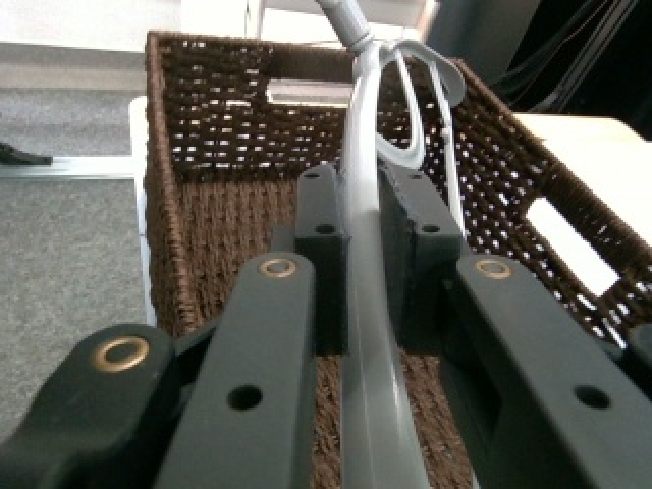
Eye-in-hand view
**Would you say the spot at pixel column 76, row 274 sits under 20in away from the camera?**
Nope

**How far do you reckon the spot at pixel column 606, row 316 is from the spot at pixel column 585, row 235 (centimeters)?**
Roughly 5.4cm in a straight line.

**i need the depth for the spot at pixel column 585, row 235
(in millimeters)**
Estimated at 291mm.

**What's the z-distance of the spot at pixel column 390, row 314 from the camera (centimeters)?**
Depth: 9.7cm.

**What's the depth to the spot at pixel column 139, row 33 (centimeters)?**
157.5cm, roughly.

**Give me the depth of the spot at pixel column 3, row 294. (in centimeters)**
Approximately 98.6cm.

